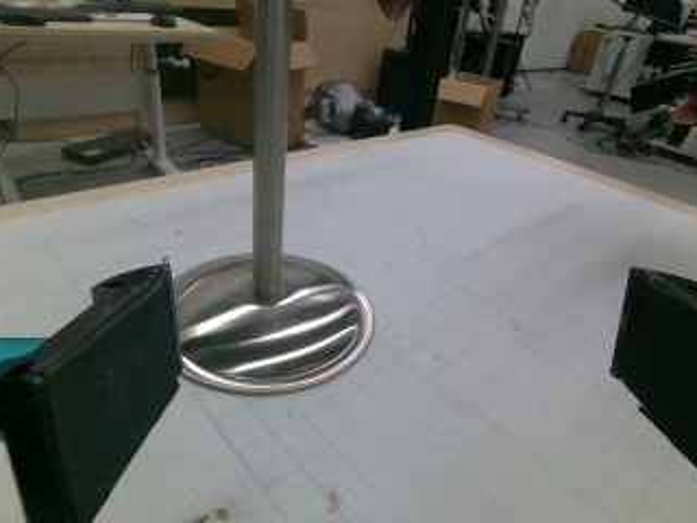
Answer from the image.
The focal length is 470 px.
- please estimate depth for the point at (639, 284)
(Unit: centimeters)
- 8.3 cm
- Can you measure the point at (197, 116) to the point at (377, 399), in centimeters?
- 265.1 cm
- Could you estimate how far the point at (338, 449) is from the camera, in centimeters?
- 24.0 cm
- From the camera, how far is the point at (560, 164), in centimeters?
- 68.5 cm
